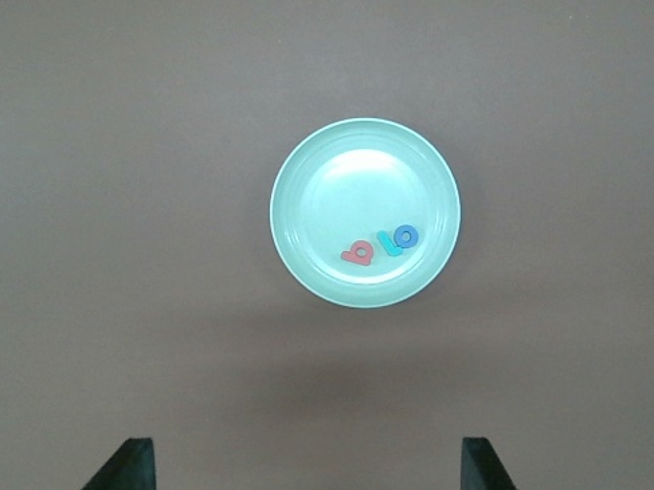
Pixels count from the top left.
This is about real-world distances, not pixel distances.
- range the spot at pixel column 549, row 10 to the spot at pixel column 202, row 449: 61 cm
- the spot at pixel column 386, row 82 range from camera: 55 cm
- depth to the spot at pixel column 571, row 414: 58 cm
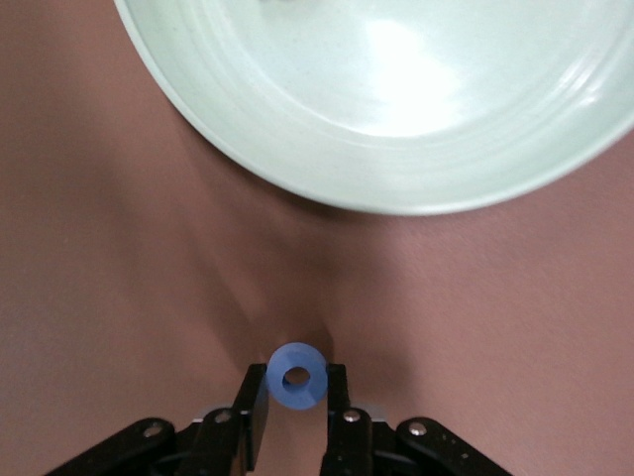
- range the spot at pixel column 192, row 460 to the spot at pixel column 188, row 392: 8 cm
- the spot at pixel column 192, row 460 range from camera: 9 cm
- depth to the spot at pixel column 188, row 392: 17 cm
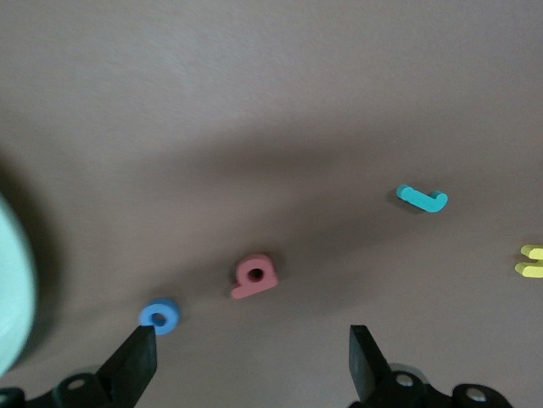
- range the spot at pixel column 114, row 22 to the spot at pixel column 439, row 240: 24 cm
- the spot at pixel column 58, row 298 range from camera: 22 cm
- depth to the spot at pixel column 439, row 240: 23 cm
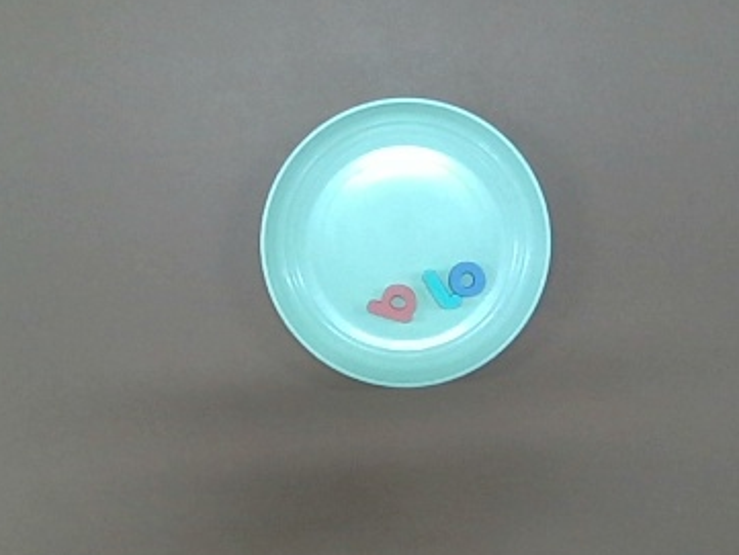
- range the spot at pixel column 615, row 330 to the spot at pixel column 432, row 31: 25 cm
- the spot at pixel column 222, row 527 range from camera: 59 cm
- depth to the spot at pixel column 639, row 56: 55 cm
